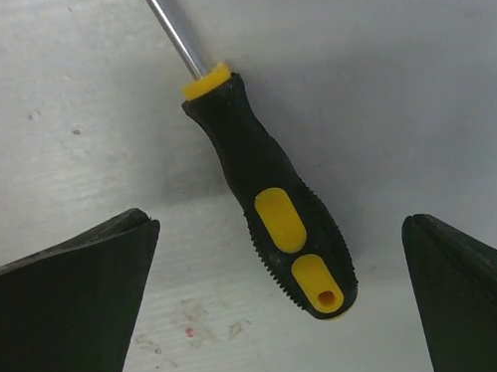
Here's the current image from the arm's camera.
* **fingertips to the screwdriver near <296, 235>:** 11 millimeters
